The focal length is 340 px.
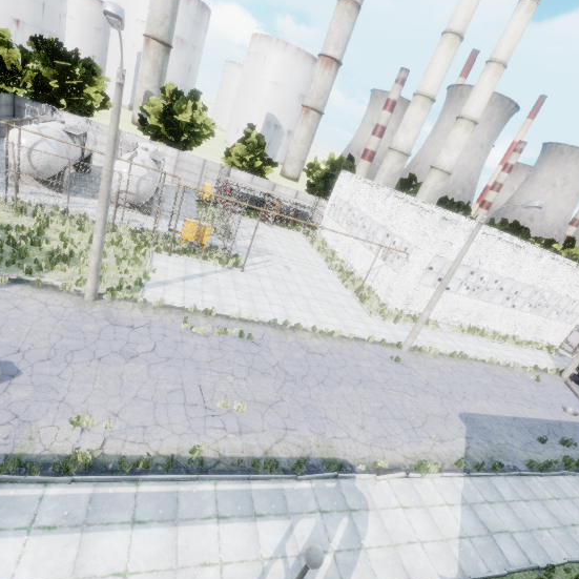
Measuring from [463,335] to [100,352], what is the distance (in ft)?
85.9

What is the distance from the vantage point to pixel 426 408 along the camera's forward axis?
53.5 feet

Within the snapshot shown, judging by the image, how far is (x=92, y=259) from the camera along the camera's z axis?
13.6 meters

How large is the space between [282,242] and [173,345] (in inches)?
818

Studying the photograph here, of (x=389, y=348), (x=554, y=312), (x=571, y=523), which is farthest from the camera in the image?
(x=554, y=312)

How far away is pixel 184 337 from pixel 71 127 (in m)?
21.8

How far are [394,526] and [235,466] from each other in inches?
201

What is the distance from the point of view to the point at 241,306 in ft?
61.4

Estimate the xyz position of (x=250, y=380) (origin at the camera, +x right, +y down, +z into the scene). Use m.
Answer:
(-1.57, 3.70, 13.54)

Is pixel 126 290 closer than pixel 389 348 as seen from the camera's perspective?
Yes

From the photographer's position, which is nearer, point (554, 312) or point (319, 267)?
point (319, 267)

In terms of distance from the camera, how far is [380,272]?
28.5 metres

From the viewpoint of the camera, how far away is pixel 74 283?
15.1 m

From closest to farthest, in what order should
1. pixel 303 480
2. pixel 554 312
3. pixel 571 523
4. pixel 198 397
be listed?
pixel 303 480 → pixel 198 397 → pixel 571 523 → pixel 554 312

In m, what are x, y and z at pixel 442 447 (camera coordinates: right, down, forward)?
(6.44, 6.64, 14.17)

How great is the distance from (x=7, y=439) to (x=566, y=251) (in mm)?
58044

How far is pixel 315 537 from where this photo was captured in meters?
8.96

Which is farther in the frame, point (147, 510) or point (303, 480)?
point (303, 480)

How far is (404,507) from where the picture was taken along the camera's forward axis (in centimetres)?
1082

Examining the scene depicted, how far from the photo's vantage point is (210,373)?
13088 mm

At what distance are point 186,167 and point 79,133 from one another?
14123 millimetres

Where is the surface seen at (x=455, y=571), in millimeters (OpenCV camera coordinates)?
(4703, 7991, 9540)

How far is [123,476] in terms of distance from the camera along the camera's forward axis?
8.43m
